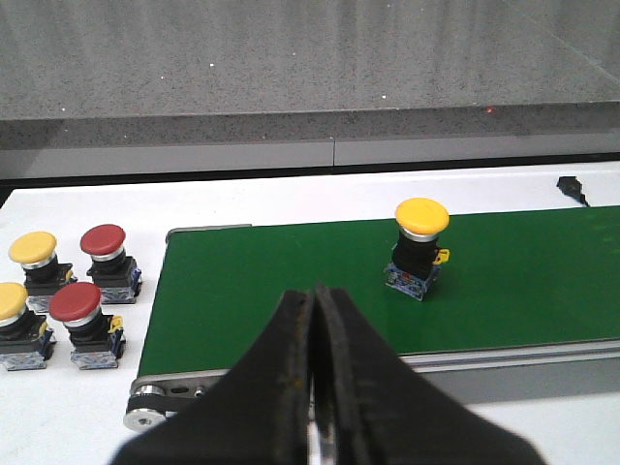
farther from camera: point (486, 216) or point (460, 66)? point (460, 66)
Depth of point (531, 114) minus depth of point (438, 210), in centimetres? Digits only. 25.0
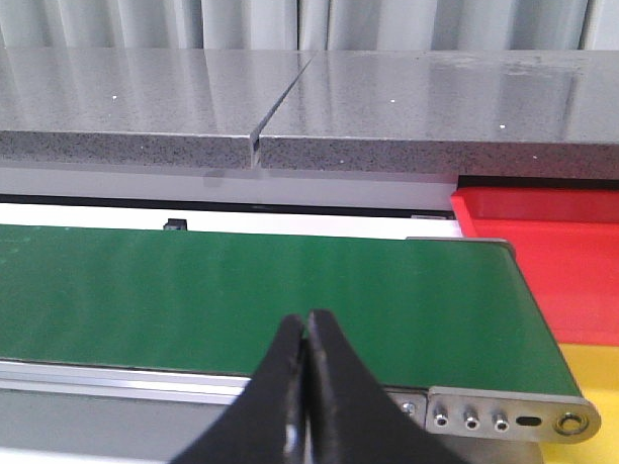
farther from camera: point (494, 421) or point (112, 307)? point (112, 307)
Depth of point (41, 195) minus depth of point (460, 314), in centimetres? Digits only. 30.5
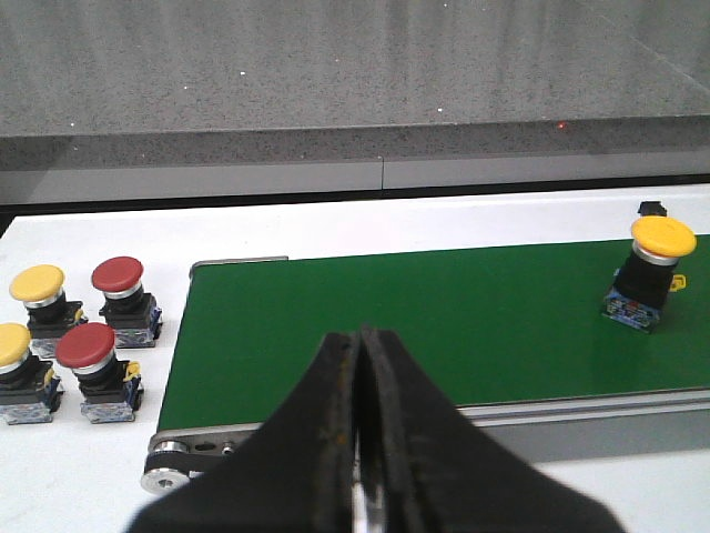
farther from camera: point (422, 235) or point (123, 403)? point (422, 235)
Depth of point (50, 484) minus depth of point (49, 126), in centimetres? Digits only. -20.5
